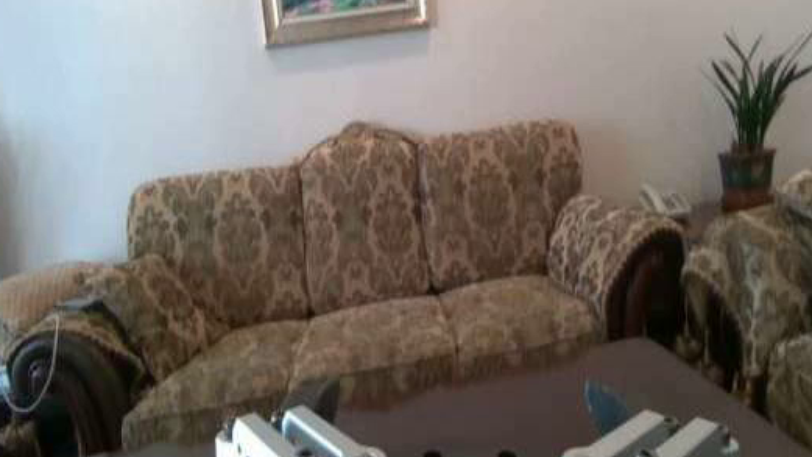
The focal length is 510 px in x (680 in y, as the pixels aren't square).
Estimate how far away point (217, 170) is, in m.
2.506
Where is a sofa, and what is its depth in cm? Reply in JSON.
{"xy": [381, 279], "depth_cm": 227.5}
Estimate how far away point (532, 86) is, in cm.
265.6
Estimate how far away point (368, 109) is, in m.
2.571
